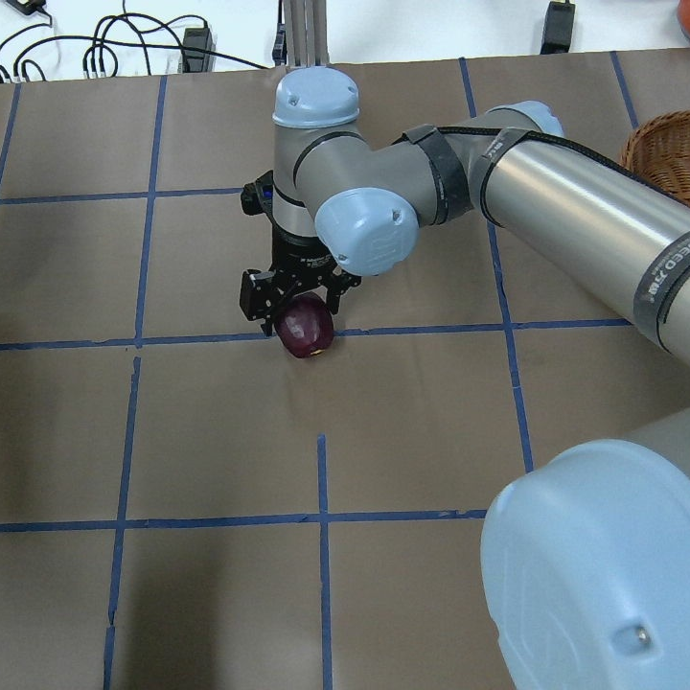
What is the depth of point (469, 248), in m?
0.929
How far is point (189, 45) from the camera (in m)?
1.192
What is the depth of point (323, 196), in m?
0.553
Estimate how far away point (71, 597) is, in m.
0.766
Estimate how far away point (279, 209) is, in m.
0.679
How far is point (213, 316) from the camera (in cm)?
90.3
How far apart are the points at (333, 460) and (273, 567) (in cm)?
14.2
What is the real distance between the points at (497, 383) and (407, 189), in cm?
37.8
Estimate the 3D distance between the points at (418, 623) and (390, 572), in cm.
6.0
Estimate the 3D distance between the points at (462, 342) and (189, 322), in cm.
36.3
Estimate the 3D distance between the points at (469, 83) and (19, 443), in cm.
83.5
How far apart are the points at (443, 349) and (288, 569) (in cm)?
33.5
